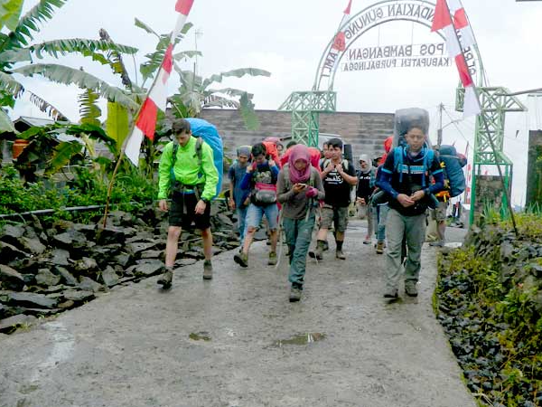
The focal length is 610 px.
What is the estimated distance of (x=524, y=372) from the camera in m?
5.07

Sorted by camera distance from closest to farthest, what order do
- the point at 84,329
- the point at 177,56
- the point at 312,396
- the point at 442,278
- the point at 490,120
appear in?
1. the point at 312,396
2. the point at 84,329
3. the point at 442,278
4. the point at 177,56
5. the point at 490,120

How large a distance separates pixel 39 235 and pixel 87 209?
191cm

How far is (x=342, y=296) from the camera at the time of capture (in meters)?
7.10

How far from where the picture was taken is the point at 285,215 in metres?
7.07

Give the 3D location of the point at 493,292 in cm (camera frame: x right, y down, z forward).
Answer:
(252, 101, 689)

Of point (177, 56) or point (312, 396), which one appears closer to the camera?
point (312, 396)

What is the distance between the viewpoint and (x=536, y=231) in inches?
304

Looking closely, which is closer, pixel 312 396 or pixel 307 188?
pixel 312 396

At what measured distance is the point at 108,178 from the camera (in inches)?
502

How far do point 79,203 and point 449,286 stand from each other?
21.1 ft

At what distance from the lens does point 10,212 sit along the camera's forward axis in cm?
908

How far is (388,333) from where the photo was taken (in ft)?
18.5

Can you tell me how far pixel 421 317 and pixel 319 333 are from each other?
117 centimetres

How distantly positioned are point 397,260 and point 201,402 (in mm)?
3290

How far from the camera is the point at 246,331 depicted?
5716mm

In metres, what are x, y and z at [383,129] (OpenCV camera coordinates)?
(4.68, -3.07, 25.32)

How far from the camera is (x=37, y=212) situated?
9.21 m

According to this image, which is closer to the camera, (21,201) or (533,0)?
(533,0)

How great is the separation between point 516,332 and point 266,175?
414 centimetres

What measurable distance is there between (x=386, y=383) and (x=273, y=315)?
2.05m

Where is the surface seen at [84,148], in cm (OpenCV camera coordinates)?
(-406, -119, 1313)

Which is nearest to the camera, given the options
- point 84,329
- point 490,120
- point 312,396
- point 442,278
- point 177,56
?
point 312,396
